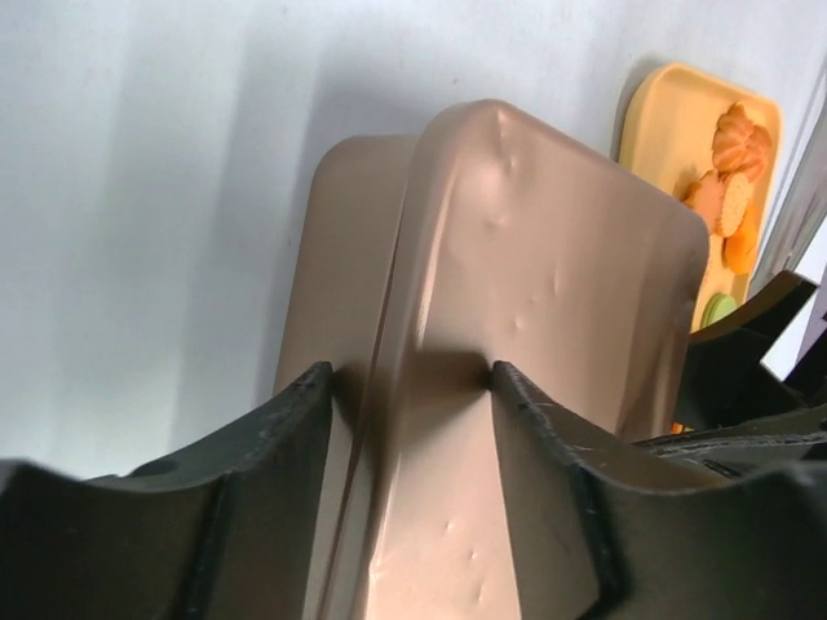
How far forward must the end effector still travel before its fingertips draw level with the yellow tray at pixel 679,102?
206 mm
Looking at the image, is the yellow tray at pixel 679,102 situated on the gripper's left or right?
right
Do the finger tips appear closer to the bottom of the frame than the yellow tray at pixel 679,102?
yes
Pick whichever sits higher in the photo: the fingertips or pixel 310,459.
the fingertips
